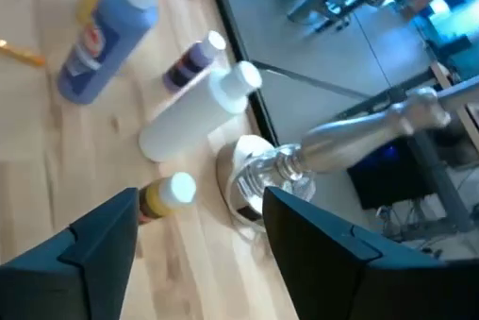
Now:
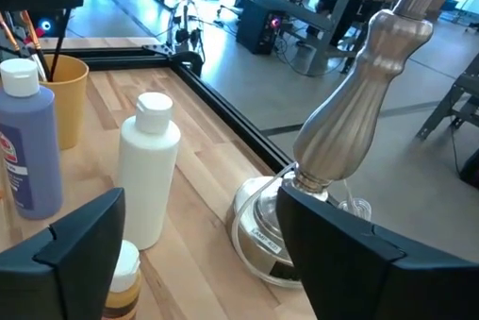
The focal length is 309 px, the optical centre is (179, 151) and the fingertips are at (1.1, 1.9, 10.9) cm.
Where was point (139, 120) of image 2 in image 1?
[228, 81]
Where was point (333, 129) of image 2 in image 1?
[341, 145]
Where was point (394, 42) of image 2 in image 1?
[424, 118]
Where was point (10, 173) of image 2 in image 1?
[78, 59]
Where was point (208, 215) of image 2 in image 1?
[206, 147]
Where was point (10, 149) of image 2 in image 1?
[97, 45]
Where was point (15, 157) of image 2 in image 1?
[98, 52]
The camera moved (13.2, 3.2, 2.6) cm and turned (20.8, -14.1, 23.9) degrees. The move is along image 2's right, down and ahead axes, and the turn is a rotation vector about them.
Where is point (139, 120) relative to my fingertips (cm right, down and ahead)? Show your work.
In image 1: (228, 81)
Lens distortion: small
With the camera's turn undone = (228, 81) rotated by (-20.8, 14.1, -23.9) degrees = (296, 160)
Shift in x = 296 - 139 = 157 px
Pixels from centre = 296 - 179 = 117 px
Depth = (focal length · move right - pixels from centre · move ahead) / shift = (309 · 13.2 - 117 · 2.6) / 157 = (4078.8 - 304.2) / 157 = 3774.6 / 157 = 24.0 cm
Right of the camera = (x - centre x) · depth / focal length = (139 - 179) · 24.0 / 309 = -3.1 cm
Down from the camera = (y - centre y) · depth / focal length = (120 - 151) · 24.0 / 309 = -2.4 cm
Offset = (right, down, depth) - fingertips = (-3.1, -2.4, 24.0) - (1.1, 1.9, 10.9) = (-4.2, -4.3, 13.1) cm
Would the fingertips close on that exact spot? no
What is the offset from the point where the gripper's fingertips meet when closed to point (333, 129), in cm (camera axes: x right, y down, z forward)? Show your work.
In image 1: (341, 145)
Lens distortion: small
With the camera's turn undone = (341, 145) rotated by (-20.8, 14.1, -23.9) degrees = (462, 168)
Shift in x = 462 - 333 = 129 px
Pixels from centre = 462 - 179 = 283 px
Depth = (focal length · move right - pixels from centre · move ahead) / shift = (309 · 13.2 - 283 · 2.6) / 129 = (4078.8 - 735.8) / 129 = 3343 / 129 = 25.9 cm
Right of the camera = (x - centre x) · depth / focal length = (333 - 179) · 25.9 / 309 = 12.9 cm
Down from the camera = (y - centre y) · depth / focal length = (129 - 151) · 25.9 / 309 = -1.8 cm
Offset = (right, down, depth) - fingertips = (12.9, -1.8, 25.9) - (1.1, 1.9, 10.9) = (11.8, -3.7, 15.0) cm
Would the fingertips close on that exact spot? no
